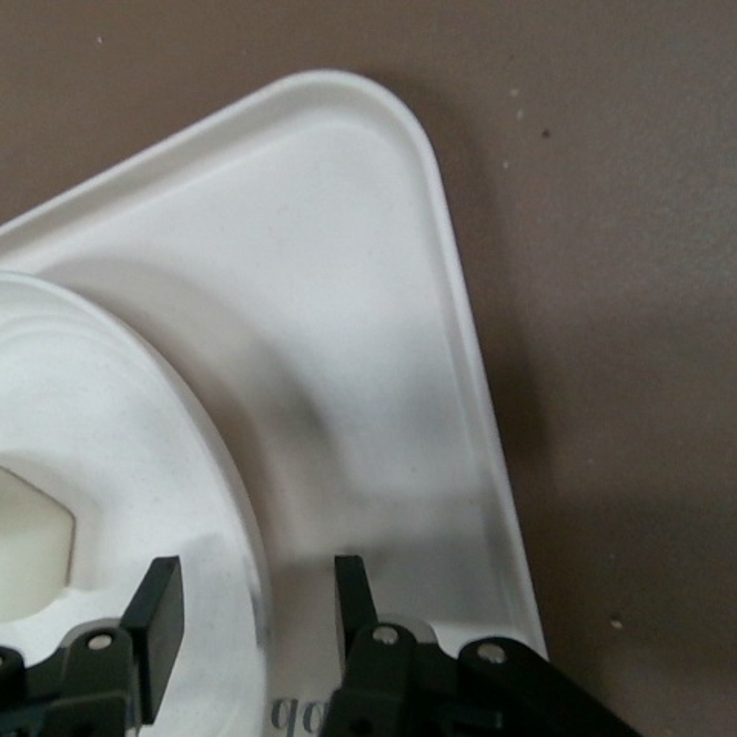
What's the straight-line gap from fingertip to the tray at (272, 244) (centimetres)?
Answer:
9.5 cm
lateral/vertical alignment correction for the plate at (6, 372)
In centimetres, please.
Answer:
9.1 cm to the left / 5.4 cm up
how far do the fingers have to go forward to get to the plate at (6, 372)
In centimetres, please.
Answer:
5.2 cm
